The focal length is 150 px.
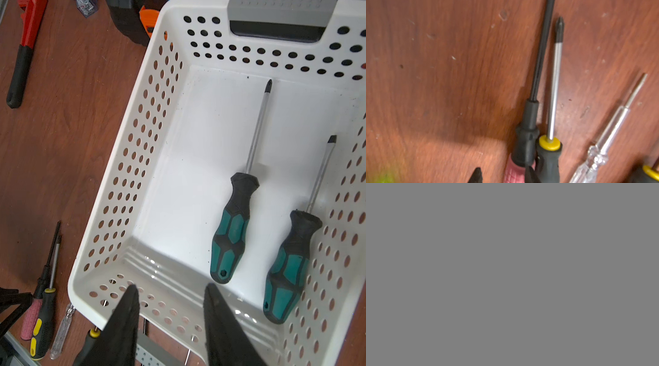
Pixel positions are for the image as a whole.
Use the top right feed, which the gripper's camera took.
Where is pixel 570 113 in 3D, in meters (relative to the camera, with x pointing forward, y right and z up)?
(0.111, 0.042, -0.015)

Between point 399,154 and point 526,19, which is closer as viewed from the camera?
point 526,19

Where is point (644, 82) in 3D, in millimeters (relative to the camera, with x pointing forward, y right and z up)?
(107, 90, 6)

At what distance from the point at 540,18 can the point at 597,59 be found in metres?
0.04

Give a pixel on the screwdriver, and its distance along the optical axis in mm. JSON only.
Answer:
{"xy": [514, 182], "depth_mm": 106}

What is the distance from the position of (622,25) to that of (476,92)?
0.10 metres

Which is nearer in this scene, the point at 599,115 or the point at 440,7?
the point at 440,7

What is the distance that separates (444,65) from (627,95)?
12.6 cm

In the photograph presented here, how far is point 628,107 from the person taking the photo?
0.360ft

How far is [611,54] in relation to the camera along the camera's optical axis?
0.320 feet

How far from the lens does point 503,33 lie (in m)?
0.09

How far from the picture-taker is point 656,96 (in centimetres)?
11.2

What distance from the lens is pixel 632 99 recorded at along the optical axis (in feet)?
0.35

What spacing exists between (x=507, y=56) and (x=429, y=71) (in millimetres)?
50

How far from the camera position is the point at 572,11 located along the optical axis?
8.6 cm

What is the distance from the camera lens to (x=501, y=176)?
0.13m

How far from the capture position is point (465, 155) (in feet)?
0.38
